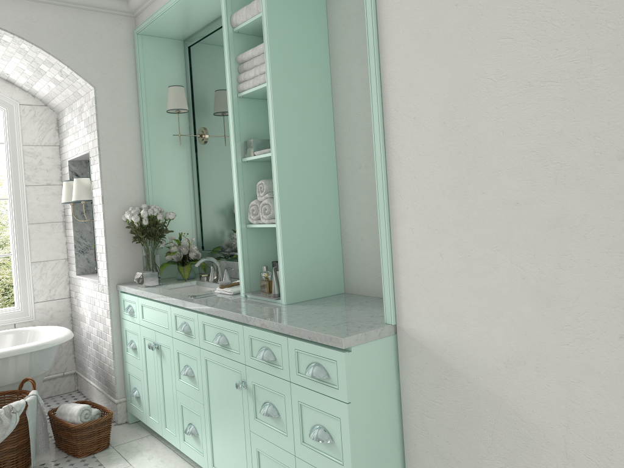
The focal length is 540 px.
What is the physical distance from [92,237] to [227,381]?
2.81 m

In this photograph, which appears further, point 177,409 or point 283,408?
point 177,409

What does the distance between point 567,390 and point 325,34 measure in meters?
2.34

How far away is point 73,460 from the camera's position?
3.81 meters

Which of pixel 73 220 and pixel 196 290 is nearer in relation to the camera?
pixel 196 290

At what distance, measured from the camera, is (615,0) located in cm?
160

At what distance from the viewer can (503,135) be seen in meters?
1.92

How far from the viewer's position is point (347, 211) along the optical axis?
323 cm

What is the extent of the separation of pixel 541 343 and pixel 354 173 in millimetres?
1568

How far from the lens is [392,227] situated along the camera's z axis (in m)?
2.37

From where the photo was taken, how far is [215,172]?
4.49 meters

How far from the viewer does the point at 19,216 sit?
5072 mm

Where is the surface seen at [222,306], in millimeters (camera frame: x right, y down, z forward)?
(-516, 548, 3099)

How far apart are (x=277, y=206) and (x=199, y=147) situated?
1911 mm

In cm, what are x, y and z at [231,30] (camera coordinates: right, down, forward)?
(-50, -113, 337)

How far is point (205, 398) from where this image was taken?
10.7ft

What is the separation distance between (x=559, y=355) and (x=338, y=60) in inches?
81.9

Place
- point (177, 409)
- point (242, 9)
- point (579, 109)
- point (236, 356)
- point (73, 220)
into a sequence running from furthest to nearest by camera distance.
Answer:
point (73, 220) → point (177, 409) → point (242, 9) → point (236, 356) → point (579, 109)

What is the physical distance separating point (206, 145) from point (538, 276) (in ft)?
10.9

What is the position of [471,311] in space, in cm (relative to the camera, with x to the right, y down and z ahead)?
(61, 39, 207)

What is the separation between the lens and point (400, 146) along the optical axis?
231 cm

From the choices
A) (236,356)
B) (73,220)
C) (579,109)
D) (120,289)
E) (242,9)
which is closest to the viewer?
(579,109)

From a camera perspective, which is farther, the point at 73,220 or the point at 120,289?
the point at 73,220
